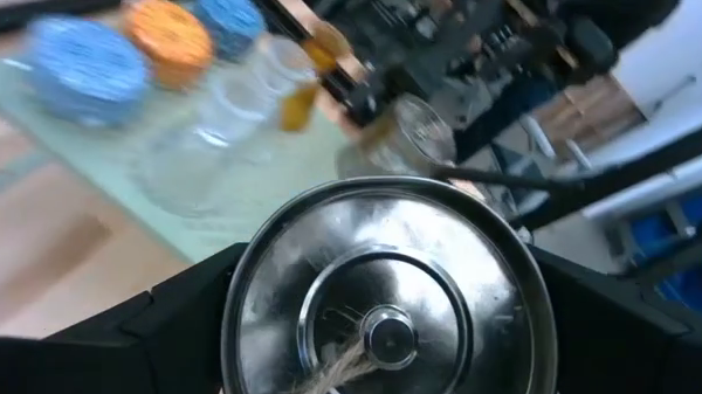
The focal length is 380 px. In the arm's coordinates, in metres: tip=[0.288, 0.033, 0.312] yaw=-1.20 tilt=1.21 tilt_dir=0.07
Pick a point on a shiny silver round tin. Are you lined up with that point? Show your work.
Shiny silver round tin: at (383, 302)
Spot straight below the gripper: (383, 263)
Offset right in the picture: about -0.011 m
Offset up in the picture: about -0.019 m
Picture right, in the arm's axes = (cos(yaw), sin(yaw)) = (cos(-1.20), sin(-1.20)) = (0.362, -0.932)
Picture up, in the arm's axes = (-sin(yaw), cos(yaw)) = (0.932, 0.362)
Move = offset right * picture right + offset up * picture up = -0.011 * (0.362, -0.932) + (-0.019) * (0.932, 0.362) = (-0.022, 0.003) m
Target = tip + move = (0.288, 0.033) + (-0.022, 0.003) = (0.266, 0.036) m
Length of the move = sqrt((-0.022)^2 + 0.003^2) = 0.022 m
Lined up (within 0.02 m)? 0.022 >= 0.02, so no
